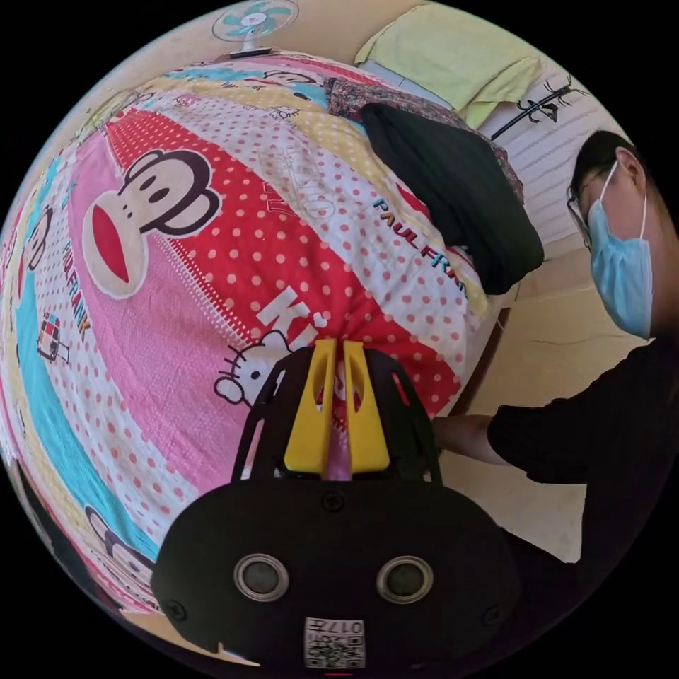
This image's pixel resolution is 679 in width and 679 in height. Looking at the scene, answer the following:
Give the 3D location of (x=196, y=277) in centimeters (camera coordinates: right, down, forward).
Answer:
(-10.9, -5.1, 11.9)

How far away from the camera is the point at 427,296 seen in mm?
177

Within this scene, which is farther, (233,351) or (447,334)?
(447,334)

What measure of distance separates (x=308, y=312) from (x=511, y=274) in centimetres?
24.6

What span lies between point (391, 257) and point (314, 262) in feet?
0.245

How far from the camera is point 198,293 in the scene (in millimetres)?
118

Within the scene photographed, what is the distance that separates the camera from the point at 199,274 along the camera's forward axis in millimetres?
120

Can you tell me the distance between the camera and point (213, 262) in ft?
0.406

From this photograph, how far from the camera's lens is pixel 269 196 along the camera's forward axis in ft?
0.466

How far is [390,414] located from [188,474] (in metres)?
0.143

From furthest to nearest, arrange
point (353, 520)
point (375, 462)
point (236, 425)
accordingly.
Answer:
point (236, 425) > point (375, 462) > point (353, 520)

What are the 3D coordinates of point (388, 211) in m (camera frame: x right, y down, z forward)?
(0.048, -0.143, 0.182)

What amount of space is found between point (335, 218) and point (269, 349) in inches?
5.12

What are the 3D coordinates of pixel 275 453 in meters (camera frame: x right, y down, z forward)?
(-0.024, 0.038, 0.063)

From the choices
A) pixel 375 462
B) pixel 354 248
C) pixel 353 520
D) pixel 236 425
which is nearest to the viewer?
pixel 353 520

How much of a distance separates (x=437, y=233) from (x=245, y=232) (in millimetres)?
204

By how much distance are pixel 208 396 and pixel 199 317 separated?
0.177 ft

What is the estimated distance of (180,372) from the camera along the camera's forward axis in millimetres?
104

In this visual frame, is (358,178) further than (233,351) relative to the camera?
Yes

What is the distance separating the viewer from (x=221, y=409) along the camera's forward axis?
0.365 ft

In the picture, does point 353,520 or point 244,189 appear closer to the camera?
point 353,520

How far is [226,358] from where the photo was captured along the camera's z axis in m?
0.118

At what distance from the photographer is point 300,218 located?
0.151m
